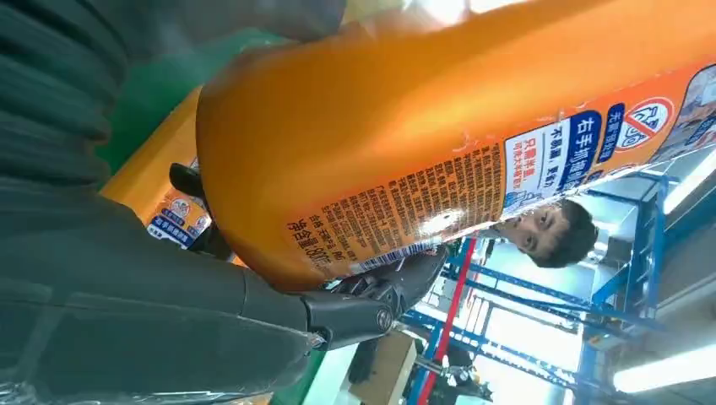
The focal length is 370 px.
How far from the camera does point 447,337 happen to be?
90.93 inches

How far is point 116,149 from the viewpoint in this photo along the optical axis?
27.8 cm

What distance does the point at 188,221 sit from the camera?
0.885 feet

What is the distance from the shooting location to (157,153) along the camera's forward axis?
0.261 metres

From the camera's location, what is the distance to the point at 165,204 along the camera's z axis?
254 mm

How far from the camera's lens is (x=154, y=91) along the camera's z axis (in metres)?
0.295

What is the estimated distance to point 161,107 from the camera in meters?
0.304
